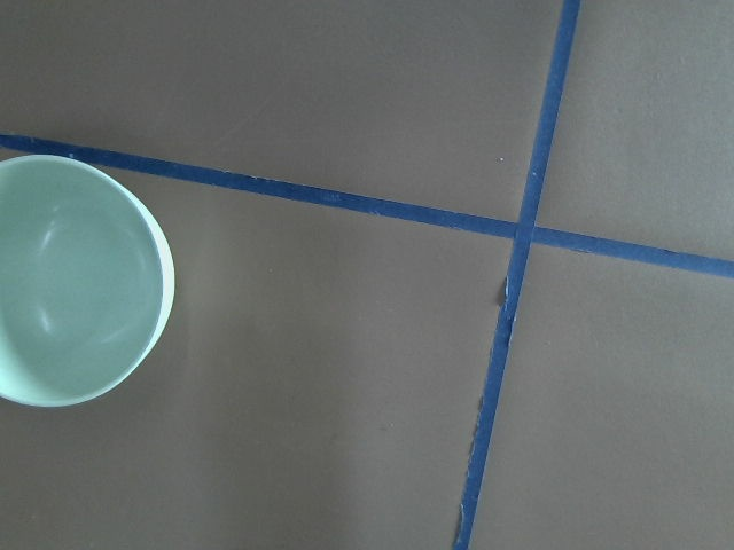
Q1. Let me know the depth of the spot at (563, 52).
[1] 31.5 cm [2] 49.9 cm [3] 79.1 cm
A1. 1

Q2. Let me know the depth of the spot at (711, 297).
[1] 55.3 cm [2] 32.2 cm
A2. 2

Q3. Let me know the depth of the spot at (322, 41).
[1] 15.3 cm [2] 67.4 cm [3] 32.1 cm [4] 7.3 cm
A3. 3

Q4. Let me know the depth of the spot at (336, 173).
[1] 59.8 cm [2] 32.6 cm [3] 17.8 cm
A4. 2

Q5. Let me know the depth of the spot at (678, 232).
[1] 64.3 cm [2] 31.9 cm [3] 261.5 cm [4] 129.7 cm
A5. 2

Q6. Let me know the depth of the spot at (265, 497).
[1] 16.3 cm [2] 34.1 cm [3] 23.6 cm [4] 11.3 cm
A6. 2

